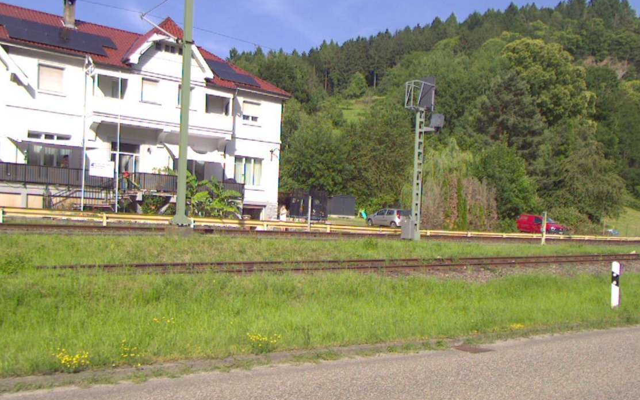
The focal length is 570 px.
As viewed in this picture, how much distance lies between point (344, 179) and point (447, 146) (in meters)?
11.3

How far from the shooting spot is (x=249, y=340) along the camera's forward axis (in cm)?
674

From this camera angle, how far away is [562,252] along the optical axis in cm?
2307

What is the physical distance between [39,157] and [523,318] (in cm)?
2755

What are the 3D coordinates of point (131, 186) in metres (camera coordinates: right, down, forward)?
(-11.27, -0.81, 33.05)

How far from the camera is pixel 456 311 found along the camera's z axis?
997 centimetres

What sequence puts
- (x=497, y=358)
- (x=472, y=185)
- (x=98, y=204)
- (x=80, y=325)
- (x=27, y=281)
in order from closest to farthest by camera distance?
(x=80, y=325)
(x=497, y=358)
(x=27, y=281)
(x=98, y=204)
(x=472, y=185)

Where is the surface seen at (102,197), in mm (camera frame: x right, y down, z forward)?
(-11150, -158, 28112)

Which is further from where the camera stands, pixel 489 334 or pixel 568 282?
pixel 568 282

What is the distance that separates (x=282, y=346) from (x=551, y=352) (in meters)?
3.80

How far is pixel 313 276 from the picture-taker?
11.5 m

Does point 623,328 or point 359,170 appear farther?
point 359,170

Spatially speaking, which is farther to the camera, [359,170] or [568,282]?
[359,170]

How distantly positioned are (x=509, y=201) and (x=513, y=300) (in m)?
36.3

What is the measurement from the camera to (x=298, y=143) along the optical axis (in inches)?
2206

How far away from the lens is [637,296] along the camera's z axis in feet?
44.1

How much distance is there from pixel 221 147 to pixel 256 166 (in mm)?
3201

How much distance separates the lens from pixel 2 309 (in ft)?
23.7

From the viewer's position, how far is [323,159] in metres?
57.3

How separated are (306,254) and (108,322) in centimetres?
937

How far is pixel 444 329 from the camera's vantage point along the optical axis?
8.79 m

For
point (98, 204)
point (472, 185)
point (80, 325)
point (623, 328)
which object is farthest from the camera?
point (472, 185)

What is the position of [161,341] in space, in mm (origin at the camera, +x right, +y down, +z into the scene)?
(-1870, 1598, 6457)
